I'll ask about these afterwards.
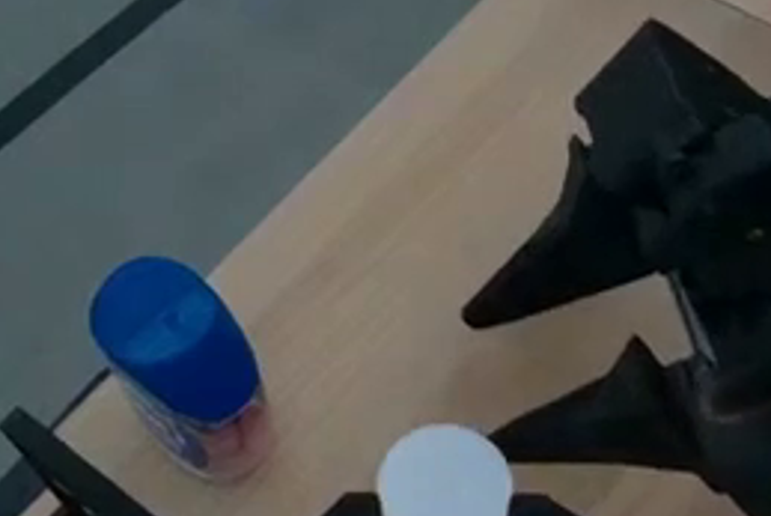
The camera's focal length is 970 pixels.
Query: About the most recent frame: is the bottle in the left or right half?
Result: left
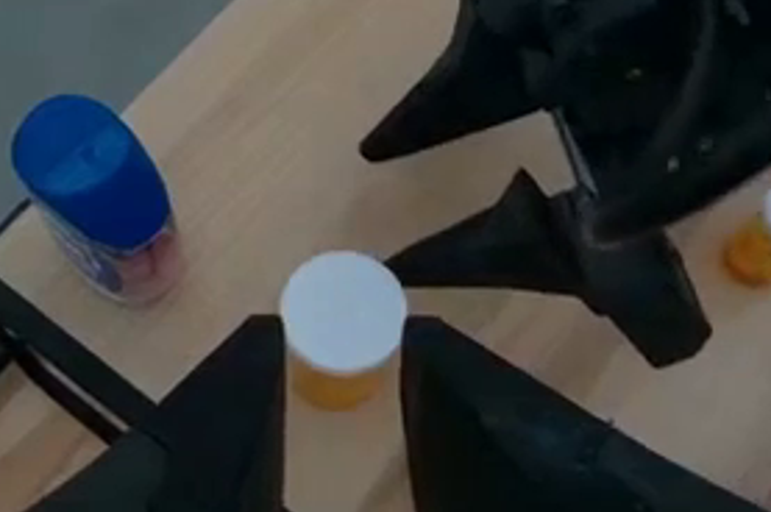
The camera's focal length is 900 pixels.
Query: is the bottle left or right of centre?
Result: left
